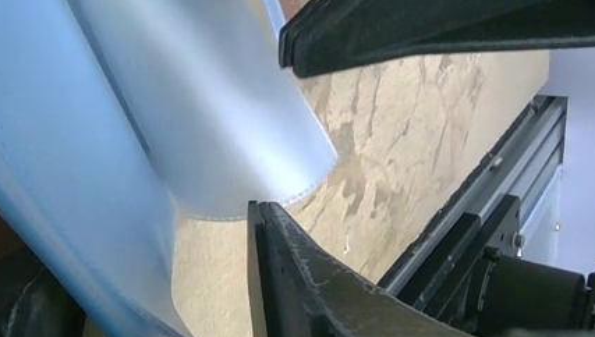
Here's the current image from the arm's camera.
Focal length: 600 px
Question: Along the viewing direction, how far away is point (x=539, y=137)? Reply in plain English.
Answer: Along the camera's viewing axis, point (x=539, y=137) is 23.1 inches out.

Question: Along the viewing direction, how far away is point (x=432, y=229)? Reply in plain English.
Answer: Along the camera's viewing axis, point (x=432, y=229) is 15.2 inches out.

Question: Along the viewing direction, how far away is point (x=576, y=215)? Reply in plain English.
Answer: Along the camera's viewing axis, point (x=576, y=215) is 27.6 inches out.

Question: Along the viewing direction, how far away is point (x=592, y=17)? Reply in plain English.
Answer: Along the camera's viewing axis, point (x=592, y=17) is 5.8 inches out.

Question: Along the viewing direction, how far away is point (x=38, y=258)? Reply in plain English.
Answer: Along the camera's viewing axis, point (x=38, y=258) is 3.8 inches out.

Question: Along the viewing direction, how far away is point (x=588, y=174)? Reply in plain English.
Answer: Along the camera's viewing axis, point (x=588, y=174) is 26.6 inches out.

